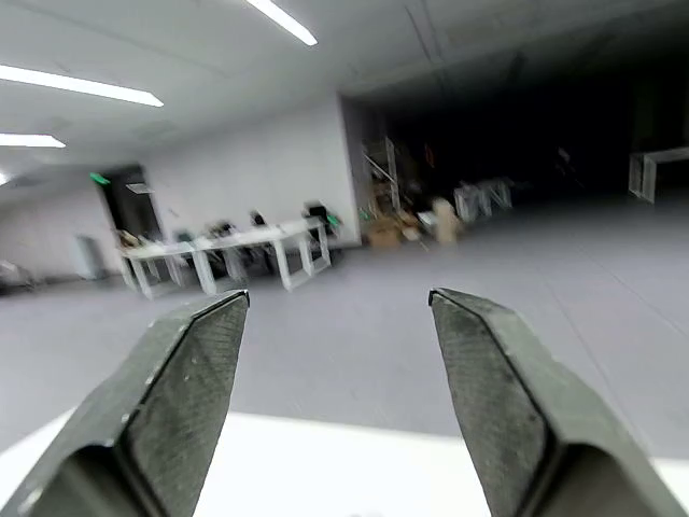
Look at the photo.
Camera-to-pixel (243, 317) range (millimeters)? -> 101
how far is pixel (243, 317) from pixel (501, 350) in real life
Give it in millimeters. -> 72
Looking at this photo, what's the depth of pixel (347, 445) (millimeters)? -> 472
what depth is pixel (496, 311) at
Give it in millimeters. -> 72
how far away is pixel (107, 476) from the camera in this shot
Give it in millimeters. -> 54
Could you tell me how far apart pixel (169, 402) and pixel (496, 311) really are (millimeters)? -> 69
Depth of pixel (501, 350) from the viewer (millimeters)? -> 63
